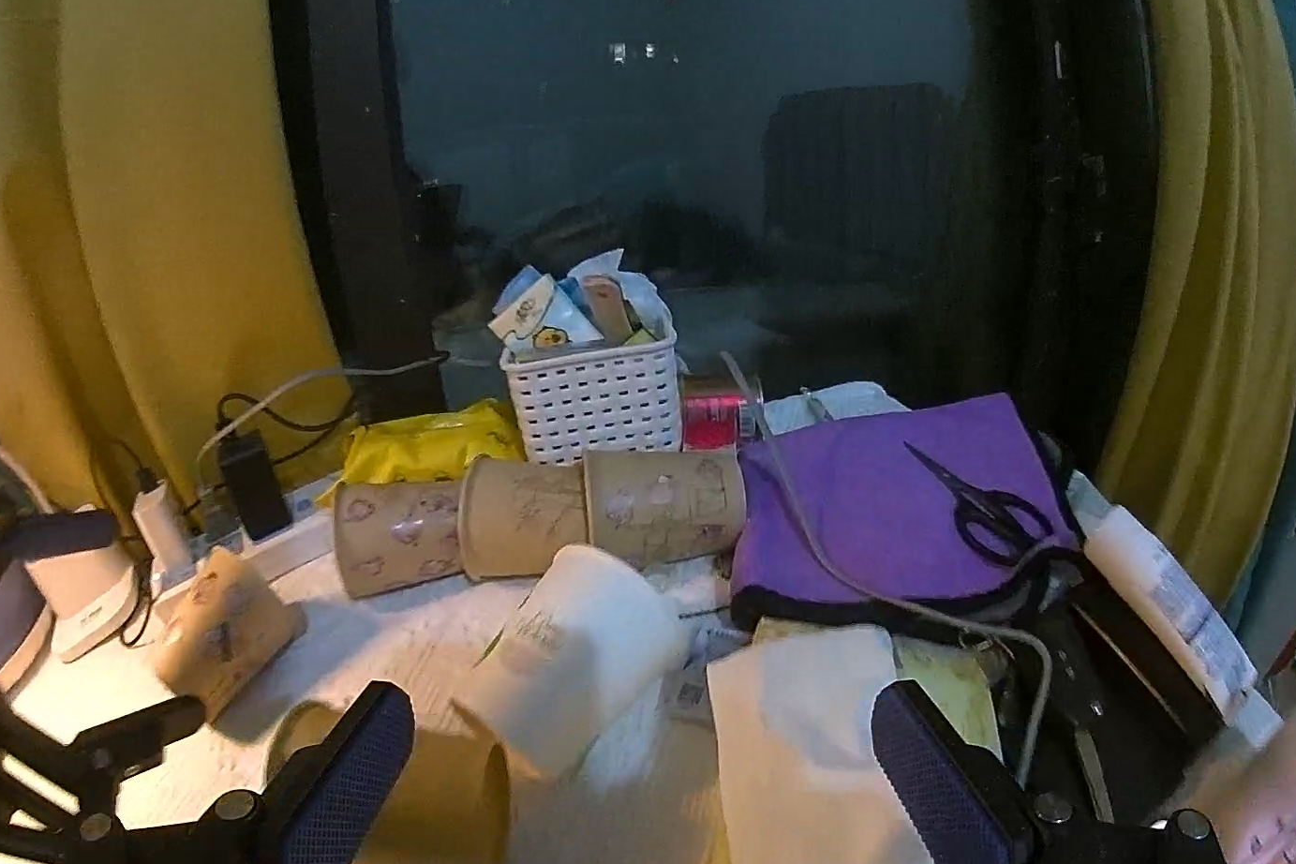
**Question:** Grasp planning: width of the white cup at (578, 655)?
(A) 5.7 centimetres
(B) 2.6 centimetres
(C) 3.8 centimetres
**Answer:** A

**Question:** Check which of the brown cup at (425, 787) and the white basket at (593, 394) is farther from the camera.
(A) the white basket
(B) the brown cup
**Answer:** A

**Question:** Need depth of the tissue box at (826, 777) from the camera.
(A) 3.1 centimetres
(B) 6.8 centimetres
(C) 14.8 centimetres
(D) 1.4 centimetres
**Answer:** C

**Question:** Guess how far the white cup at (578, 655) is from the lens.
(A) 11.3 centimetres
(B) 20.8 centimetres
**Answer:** B

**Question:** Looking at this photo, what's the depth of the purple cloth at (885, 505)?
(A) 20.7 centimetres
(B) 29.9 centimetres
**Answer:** B

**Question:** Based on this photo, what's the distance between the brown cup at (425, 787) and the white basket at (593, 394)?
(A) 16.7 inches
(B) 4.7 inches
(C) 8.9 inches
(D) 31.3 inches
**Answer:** C

